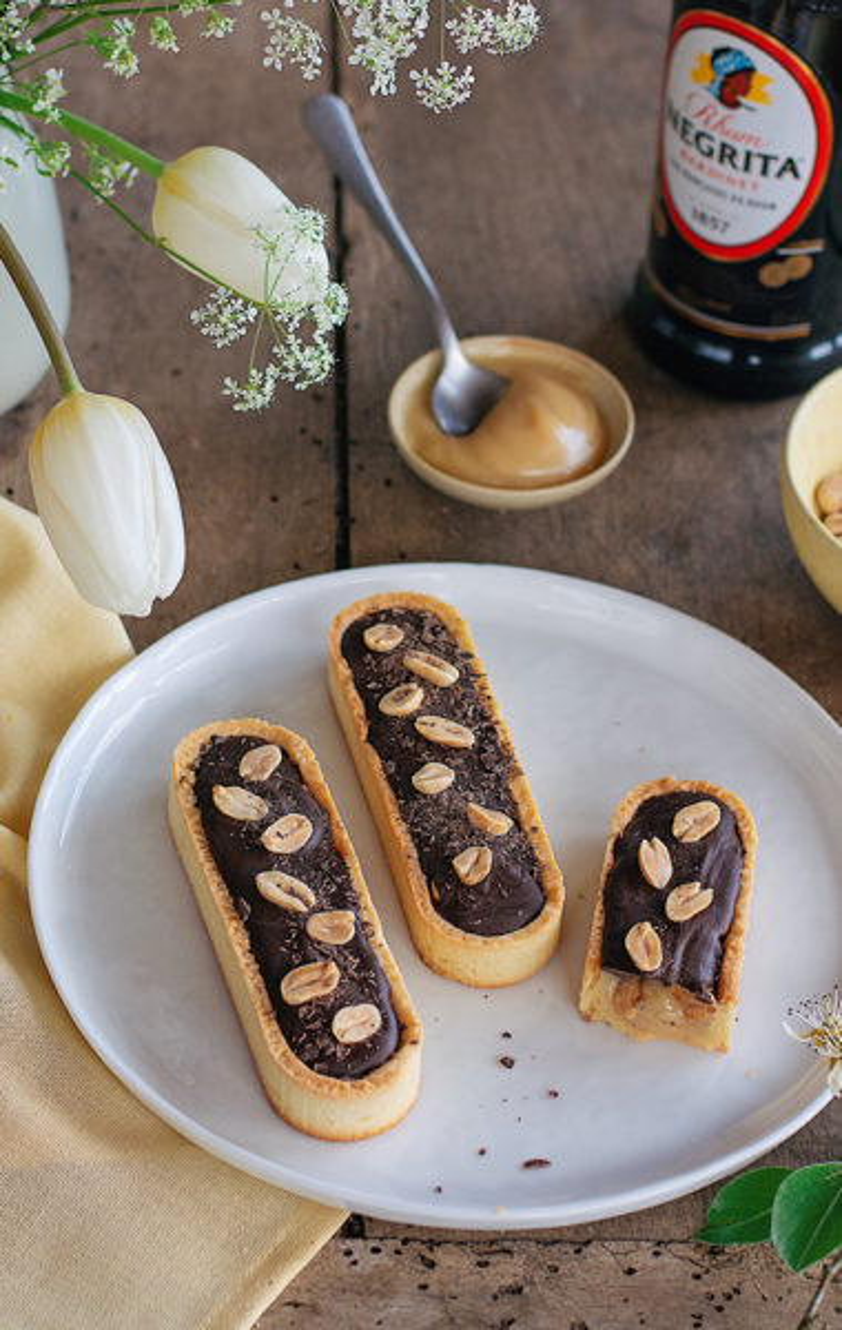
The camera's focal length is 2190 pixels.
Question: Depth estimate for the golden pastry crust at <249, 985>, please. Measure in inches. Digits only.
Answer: 21.4

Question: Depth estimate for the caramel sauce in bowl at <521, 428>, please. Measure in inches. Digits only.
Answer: 27.0

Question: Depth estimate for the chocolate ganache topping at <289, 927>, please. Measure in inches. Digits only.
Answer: 21.7

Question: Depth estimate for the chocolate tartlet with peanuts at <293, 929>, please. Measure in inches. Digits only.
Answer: 21.6

